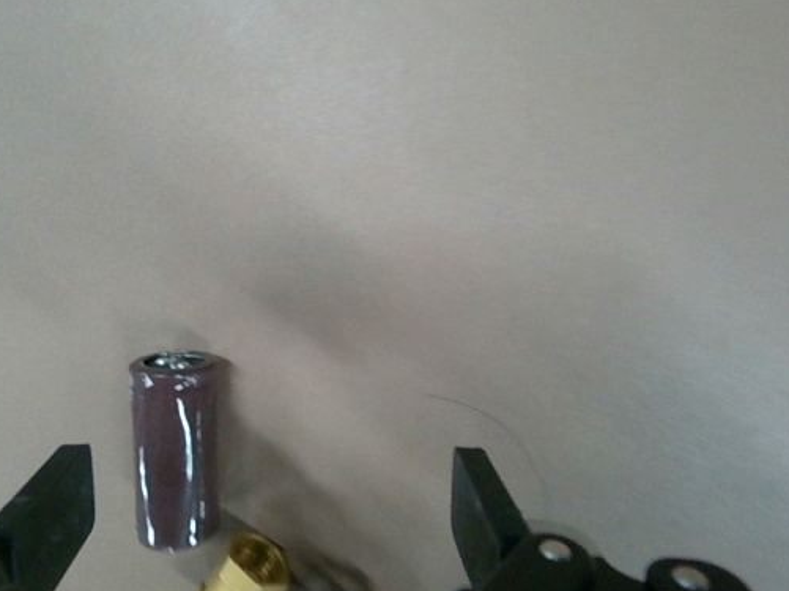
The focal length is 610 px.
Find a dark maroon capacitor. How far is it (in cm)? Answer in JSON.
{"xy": [177, 451], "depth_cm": 19.9}
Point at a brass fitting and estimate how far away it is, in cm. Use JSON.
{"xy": [251, 574], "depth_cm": 20.3}
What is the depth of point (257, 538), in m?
0.219
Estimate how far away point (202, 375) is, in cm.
20.3
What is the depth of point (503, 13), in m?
0.194
